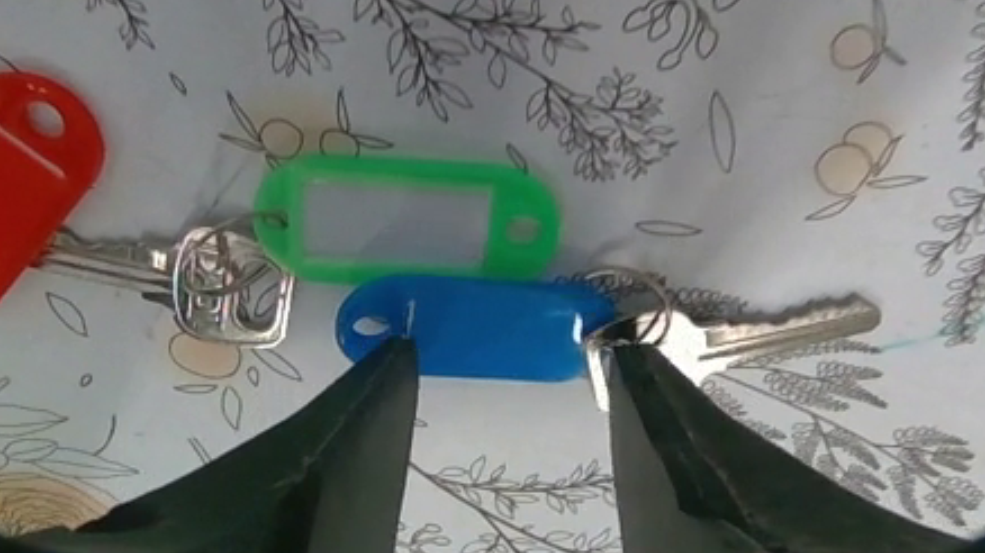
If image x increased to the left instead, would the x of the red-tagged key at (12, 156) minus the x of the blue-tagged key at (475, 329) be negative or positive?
Positive.
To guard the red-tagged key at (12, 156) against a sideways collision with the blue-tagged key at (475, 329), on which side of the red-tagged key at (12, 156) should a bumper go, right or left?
Right.
